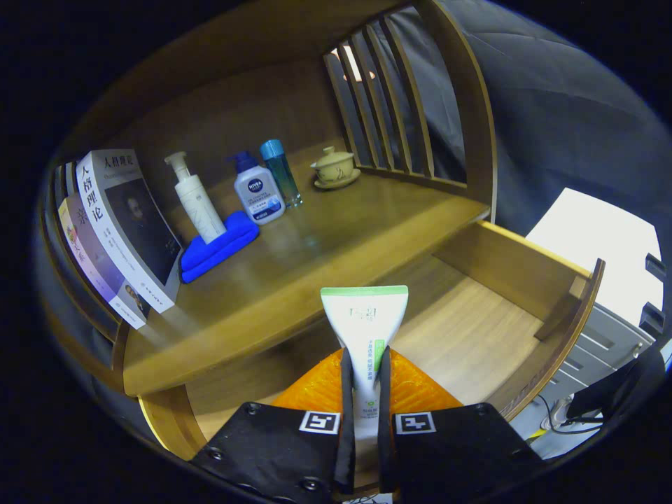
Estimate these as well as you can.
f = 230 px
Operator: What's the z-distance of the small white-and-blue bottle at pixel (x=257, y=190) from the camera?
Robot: 12.9 inches
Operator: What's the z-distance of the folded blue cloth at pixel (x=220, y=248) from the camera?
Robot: 11.8 inches
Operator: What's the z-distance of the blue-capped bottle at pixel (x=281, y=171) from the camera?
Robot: 13.7 inches
